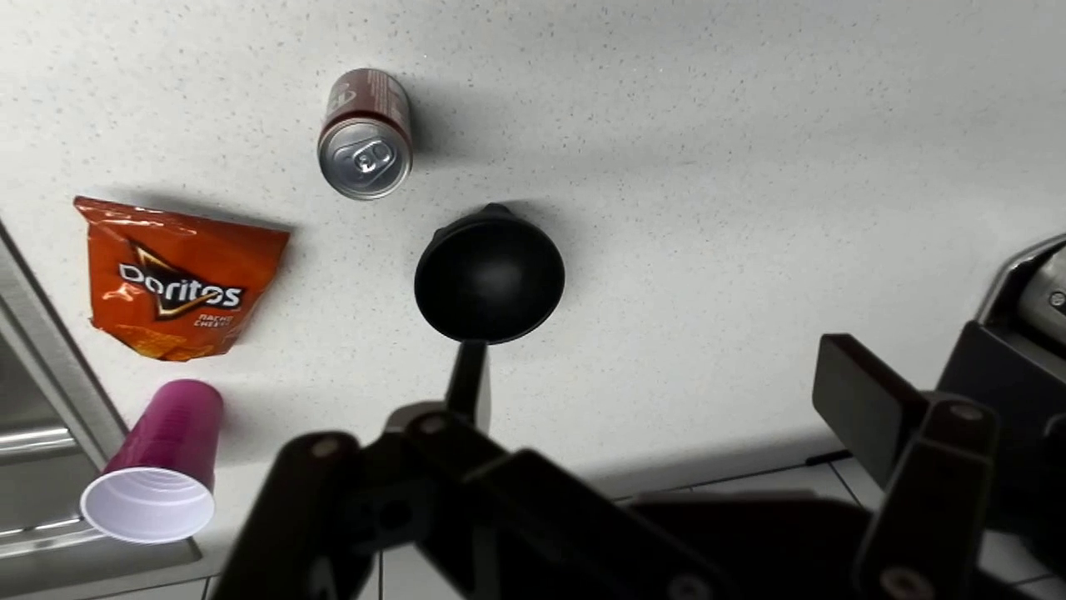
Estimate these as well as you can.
Operator: Please determine how far apart the can @ 364,138 and the orange-red chip bag @ 183,267 are. No need to be exact. Answer in a sentence.
Robot: It's about 19 centimeters.
Operator: width check, the can @ 364,138 vs 10 centimeters: is it wider
(Y/N)
Robot: N.
Operator: camera to the orange-red chip bag @ 183,267 distance pls
No need to be exact. Answer in a sentence.
Robot: It's roughly 44 centimeters from the lens.
